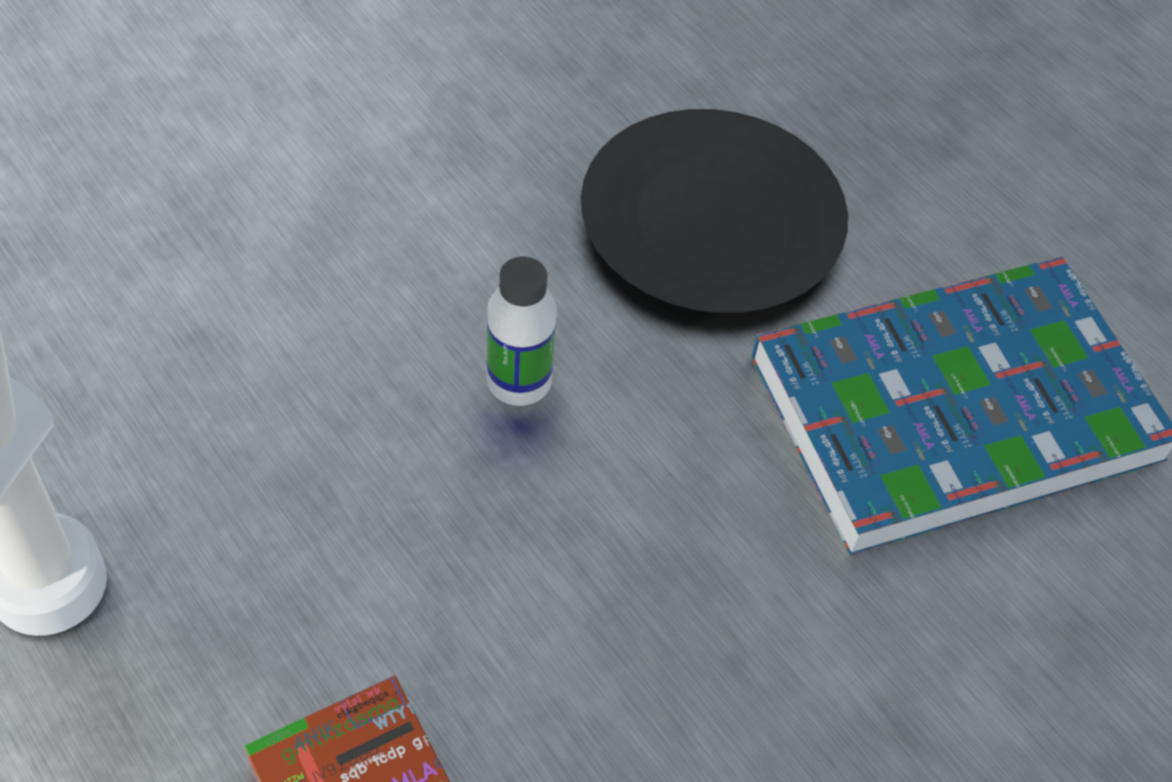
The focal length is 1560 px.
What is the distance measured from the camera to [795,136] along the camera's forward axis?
46.93 inches

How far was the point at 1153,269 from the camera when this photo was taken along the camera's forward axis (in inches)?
45.56

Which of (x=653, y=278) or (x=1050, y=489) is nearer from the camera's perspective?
(x=1050, y=489)

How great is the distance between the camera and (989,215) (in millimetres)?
1178

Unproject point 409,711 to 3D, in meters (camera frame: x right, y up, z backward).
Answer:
(-0.101, -0.184, -0.896)

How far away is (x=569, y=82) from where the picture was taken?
123.2 cm

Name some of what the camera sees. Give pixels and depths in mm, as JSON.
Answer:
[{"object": "bottle", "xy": [521, 333], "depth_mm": 990}, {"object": "plate", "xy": [714, 211], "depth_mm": 1159}]

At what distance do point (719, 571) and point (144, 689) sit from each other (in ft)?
1.175

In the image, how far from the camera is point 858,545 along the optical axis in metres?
1.000

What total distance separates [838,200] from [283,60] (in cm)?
44.6

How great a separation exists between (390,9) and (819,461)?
0.534 m

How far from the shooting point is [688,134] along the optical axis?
3.912 feet

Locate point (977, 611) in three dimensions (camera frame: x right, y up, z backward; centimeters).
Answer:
(24.7, -13.9, -98.7)

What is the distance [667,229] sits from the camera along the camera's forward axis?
1.147 m

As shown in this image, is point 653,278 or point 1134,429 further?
point 653,278

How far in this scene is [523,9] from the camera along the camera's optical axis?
1276mm

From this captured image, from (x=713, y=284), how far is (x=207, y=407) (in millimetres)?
361
